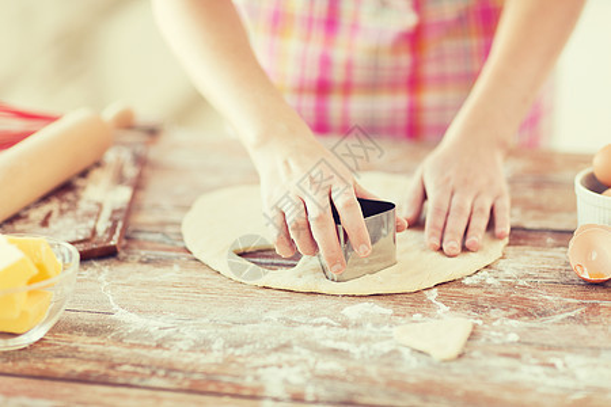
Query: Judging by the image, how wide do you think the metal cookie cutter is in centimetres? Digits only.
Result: 6.3
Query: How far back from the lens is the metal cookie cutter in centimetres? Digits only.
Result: 79.3
